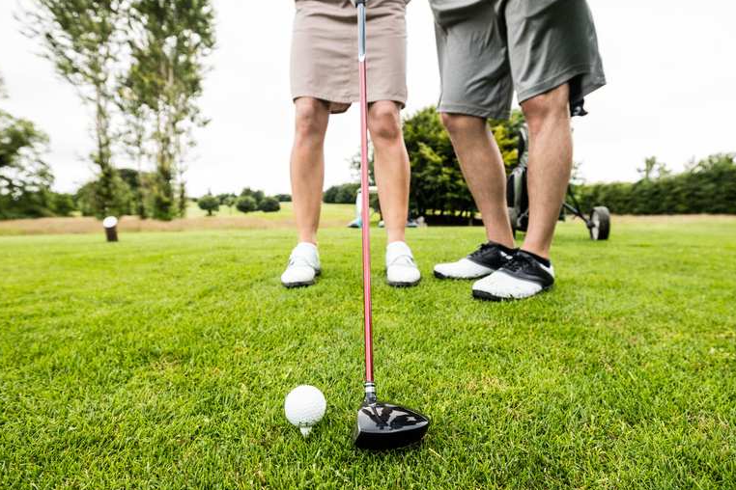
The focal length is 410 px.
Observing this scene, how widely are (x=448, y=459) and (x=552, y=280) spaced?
1.42 metres

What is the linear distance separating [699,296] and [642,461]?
1.61 m

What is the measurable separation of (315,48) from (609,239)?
16.7 ft

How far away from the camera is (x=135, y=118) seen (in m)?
18.3

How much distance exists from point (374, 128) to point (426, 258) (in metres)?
1.30

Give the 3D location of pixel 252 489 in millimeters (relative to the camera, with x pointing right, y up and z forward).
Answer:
(-190, -408, 681)

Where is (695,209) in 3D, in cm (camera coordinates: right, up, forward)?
(1760, 188, 2064)

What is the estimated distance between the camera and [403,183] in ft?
7.64

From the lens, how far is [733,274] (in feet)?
8.14

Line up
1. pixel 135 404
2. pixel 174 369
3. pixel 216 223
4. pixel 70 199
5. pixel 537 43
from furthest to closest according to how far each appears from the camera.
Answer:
pixel 70 199 > pixel 216 223 > pixel 537 43 > pixel 174 369 > pixel 135 404

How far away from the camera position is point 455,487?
66cm

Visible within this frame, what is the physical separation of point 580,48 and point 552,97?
23cm

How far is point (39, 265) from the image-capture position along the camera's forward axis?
10.7ft

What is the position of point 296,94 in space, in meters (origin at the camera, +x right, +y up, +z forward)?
(-0.38, 0.82, 2.24)

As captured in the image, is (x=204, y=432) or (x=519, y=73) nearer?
(x=204, y=432)

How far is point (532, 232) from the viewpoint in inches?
75.9

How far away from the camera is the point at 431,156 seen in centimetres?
1962

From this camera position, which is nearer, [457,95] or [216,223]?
[457,95]

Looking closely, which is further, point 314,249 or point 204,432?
point 314,249

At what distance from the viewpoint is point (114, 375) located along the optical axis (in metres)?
1.12

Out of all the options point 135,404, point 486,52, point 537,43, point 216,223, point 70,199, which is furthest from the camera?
point 70,199

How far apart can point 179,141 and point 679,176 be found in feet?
84.5

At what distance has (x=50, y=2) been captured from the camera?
1695 cm
